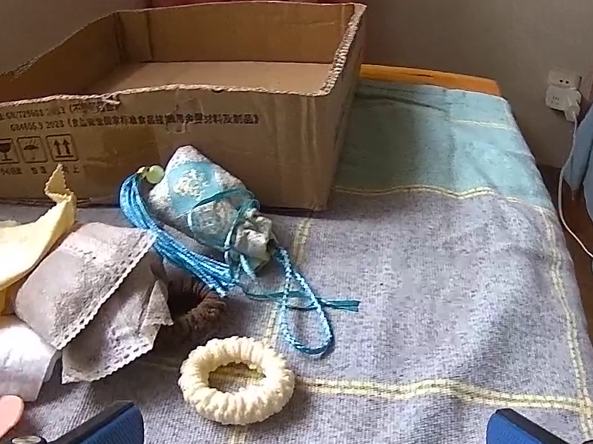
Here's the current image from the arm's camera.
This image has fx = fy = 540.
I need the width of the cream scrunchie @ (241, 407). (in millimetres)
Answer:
About 47 mm
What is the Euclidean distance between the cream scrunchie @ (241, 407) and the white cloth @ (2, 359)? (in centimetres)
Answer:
About 11.3 cm
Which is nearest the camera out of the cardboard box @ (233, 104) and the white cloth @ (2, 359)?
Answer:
The white cloth
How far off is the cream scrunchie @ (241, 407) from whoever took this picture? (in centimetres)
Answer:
About 20.0 cm
